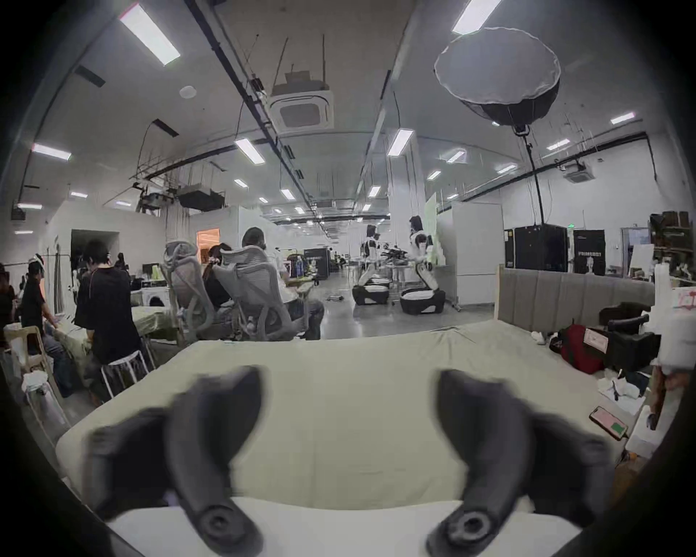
I want to know how far the spot at (215, 369) is from the camera. I need it in m. No need to be exact.
0.7 m
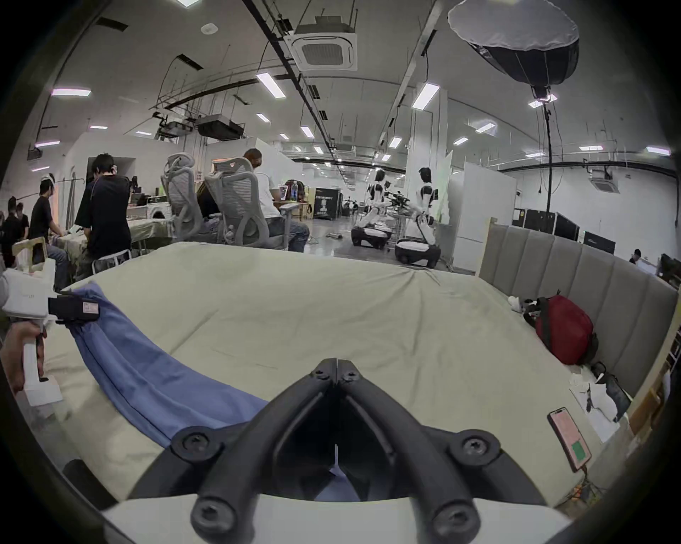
I want to know how far the spot at (455, 283) is from the camera. I need it in m. No need to be exact.
0.9 m
